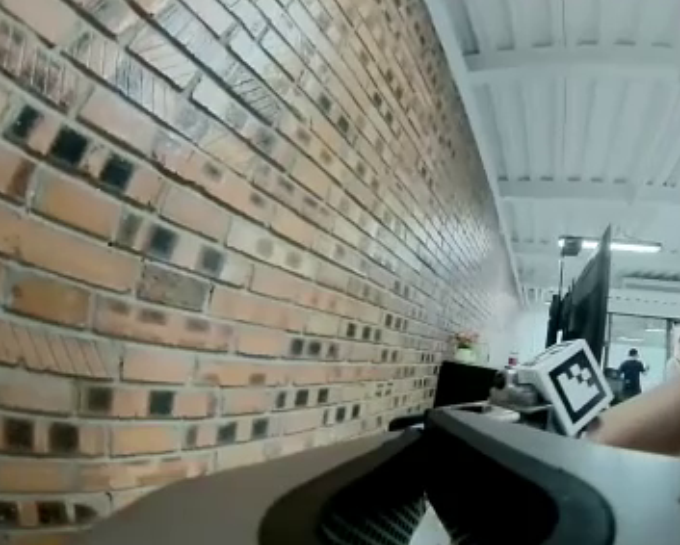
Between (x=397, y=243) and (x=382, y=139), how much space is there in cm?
36.1

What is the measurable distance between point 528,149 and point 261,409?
9.363ft

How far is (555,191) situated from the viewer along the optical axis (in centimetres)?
243.2

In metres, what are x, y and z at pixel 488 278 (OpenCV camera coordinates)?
(1.354, 0.054, 2.437)

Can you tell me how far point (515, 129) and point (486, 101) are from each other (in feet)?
1.367

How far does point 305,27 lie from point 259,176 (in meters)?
0.375

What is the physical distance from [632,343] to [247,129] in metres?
6.193

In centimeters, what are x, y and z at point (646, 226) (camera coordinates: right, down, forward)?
(376.9, -62.3, 232.6)

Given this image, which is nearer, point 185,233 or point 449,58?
point 185,233

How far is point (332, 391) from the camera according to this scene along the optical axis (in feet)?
2.596

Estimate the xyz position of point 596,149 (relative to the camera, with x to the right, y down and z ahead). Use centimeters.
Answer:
(216.5, -113.7, 178.2)

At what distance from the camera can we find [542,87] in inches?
59.94

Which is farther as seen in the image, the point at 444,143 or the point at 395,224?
the point at 444,143

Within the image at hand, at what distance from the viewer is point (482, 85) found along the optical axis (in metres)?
1.757

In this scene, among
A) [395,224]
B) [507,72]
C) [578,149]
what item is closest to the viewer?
[395,224]

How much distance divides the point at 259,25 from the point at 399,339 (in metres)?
1.039

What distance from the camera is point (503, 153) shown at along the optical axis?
2.387 m

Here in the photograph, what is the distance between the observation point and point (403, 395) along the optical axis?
116.5 centimetres

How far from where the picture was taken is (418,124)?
3.455 ft

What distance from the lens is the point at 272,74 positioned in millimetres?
545

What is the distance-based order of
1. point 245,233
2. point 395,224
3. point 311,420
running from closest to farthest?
point 245,233 → point 311,420 → point 395,224

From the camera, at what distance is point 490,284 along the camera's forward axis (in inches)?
98.82

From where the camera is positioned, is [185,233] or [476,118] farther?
[476,118]
